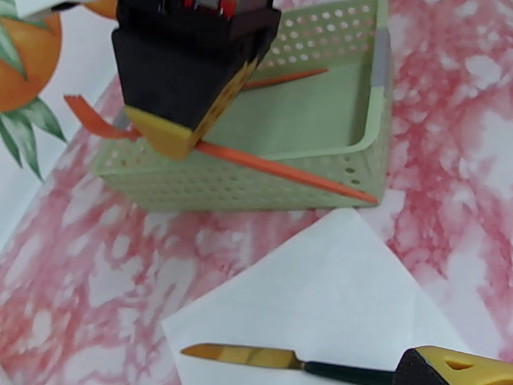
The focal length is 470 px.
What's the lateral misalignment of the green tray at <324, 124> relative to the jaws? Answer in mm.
right: 152 mm
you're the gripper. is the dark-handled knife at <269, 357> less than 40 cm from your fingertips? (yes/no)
yes
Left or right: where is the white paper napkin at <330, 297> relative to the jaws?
right
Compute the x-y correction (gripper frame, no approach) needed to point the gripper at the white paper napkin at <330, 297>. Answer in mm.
right: 118 mm, then down: 166 mm
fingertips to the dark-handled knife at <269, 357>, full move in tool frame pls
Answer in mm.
right: 69 mm, then down: 201 mm, then forward: 152 mm
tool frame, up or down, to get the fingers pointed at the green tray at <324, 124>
down
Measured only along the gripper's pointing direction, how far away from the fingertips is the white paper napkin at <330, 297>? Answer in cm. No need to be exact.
18 cm
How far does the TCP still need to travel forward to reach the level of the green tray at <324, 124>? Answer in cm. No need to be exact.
35 cm
